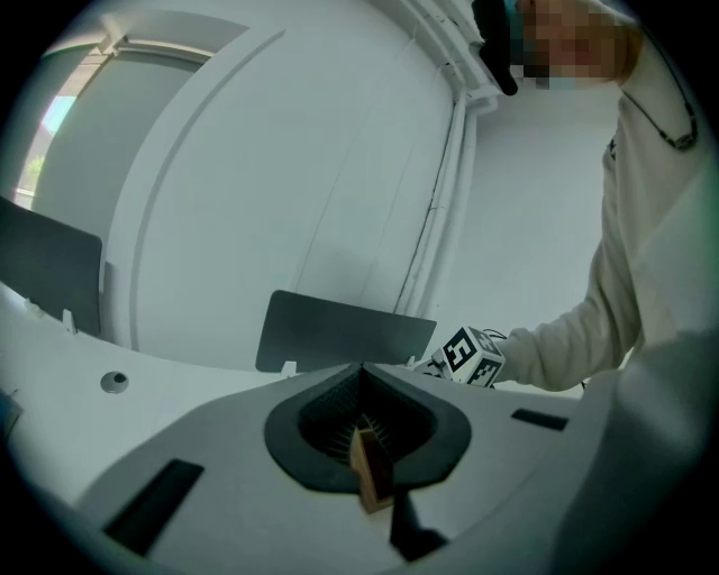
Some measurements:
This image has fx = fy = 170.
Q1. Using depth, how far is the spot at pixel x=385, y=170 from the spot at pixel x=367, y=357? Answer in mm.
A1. It comes to 747 mm.

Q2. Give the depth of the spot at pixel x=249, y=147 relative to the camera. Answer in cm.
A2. The depth is 33.6 cm.

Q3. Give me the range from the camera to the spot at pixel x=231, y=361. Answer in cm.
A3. The camera is 44.3 cm from the spot at pixel x=231, y=361.

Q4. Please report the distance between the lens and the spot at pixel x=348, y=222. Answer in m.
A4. Somewhere near 0.575 m.

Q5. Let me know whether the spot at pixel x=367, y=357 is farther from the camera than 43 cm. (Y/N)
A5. Y

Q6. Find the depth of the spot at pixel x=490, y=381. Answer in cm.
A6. 19.6 cm.

